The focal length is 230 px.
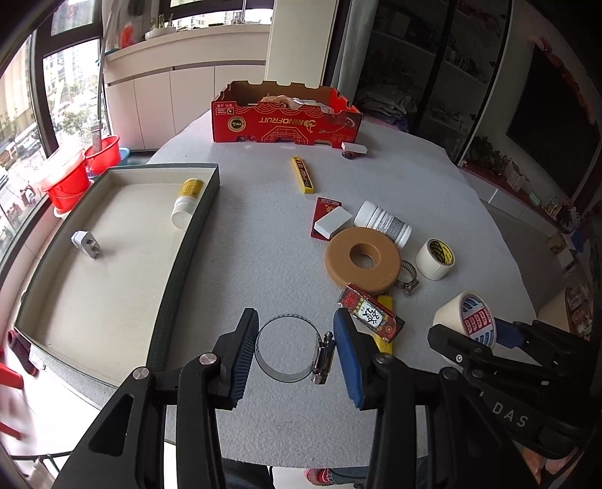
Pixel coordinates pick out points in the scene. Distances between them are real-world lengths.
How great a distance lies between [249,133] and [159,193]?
0.701ft

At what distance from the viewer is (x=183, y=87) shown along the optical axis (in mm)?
922

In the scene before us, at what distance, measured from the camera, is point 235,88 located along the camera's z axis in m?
0.484

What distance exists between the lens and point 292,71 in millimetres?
785

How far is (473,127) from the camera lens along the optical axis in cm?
107.0

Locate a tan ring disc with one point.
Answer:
[361, 259]

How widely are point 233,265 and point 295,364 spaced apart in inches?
4.62

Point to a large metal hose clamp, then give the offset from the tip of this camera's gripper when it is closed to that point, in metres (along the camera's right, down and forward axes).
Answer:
[323, 357], offset (0.015, 0.017, -0.019)

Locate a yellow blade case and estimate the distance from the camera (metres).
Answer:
(303, 174), 0.340 metres

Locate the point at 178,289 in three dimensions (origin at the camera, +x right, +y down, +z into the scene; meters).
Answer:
(-0.109, 0.031, 0.195)

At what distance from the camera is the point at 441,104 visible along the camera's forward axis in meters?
1.082

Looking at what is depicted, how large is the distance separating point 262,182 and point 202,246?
0.142 metres

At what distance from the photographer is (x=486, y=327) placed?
13.0 cm

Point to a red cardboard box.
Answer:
[286, 120]

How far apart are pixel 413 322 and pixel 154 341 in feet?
0.801

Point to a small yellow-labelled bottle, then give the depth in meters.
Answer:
(186, 199), 0.233 meters

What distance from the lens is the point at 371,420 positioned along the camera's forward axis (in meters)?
0.154

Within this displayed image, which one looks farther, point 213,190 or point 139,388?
point 213,190

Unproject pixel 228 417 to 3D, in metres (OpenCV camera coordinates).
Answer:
(-0.053, 0.126, 0.145)

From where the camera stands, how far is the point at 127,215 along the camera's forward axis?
250mm

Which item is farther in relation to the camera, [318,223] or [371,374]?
[318,223]

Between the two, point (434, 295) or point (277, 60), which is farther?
point (277, 60)

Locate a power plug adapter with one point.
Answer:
(85, 245)
